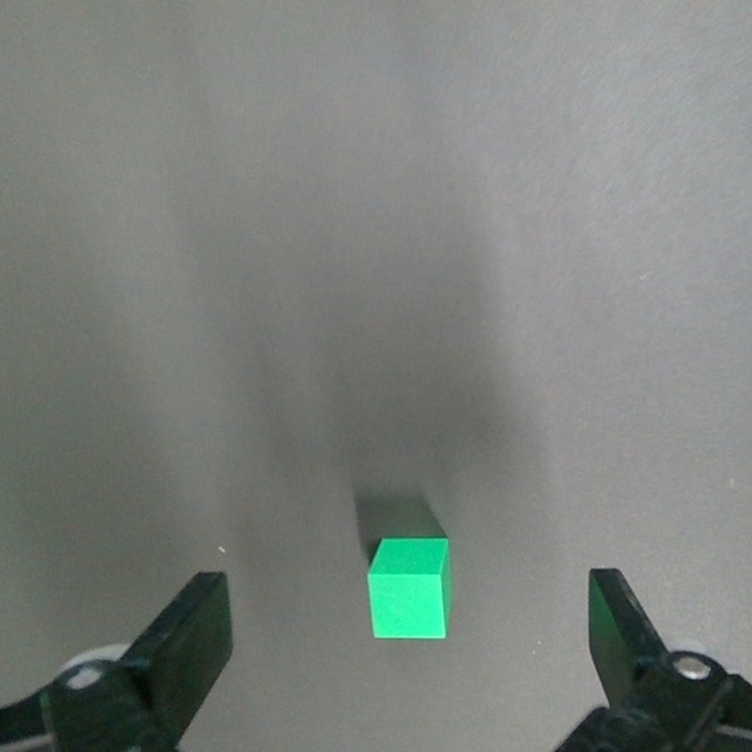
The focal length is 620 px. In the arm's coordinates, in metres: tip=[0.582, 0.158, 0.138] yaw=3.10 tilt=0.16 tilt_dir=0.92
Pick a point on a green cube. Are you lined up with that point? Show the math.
Green cube: at (407, 577)
Where the gripper would land: (455, 441)
Gap right in the picture ≈ -0.021 m
Gap up in the picture ≈ -0.057 m
Picture right, in the arm's axes = (cos(yaw), sin(yaw)) = (cos(3.10), sin(3.10)) = (-0.999, 0.042)
Picture up, in the arm's axes = (-sin(yaw), cos(yaw)) = (-0.042, -0.999)
Move = gap right × picture right + gap up × picture up = -0.021 × (-0.999, 0.042) + (-0.057) × (-0.042, -0.999) = (0.023, 0.056) m
Goal = tip + move = (0.582, 0.158) + (0.023, 0.056) = (0.605, 0.214) m
Length of the move = √(0.023² + 0.056²) = 0.061 m
Lined up (within 0.02 m)? 0.061 ≥ 0.02, so no
